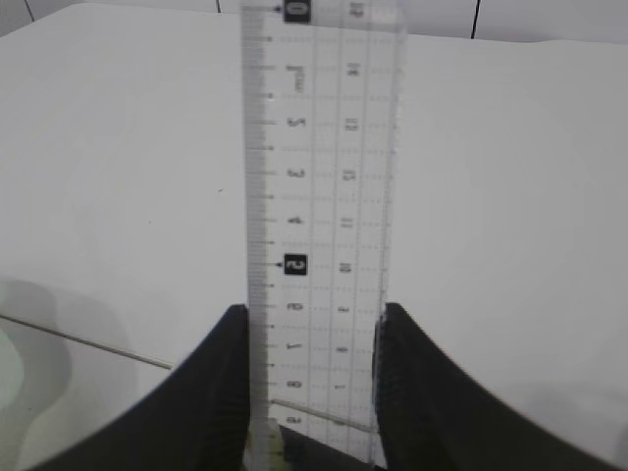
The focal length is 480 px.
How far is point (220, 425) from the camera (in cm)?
8.0
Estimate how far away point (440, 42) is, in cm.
66.4
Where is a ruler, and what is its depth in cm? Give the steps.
Position in the image: (321, 61)
Edges: (247, 235), (387, 233)
Span in the image = √((387 − 247)² + (235 − 233)²) = 140 px
Physical span ≈ 3.0 cm
Depth = focal length × physical span / span in the image = 480 × 3.0 / 140 = 10.3 cm
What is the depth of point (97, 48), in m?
0.70
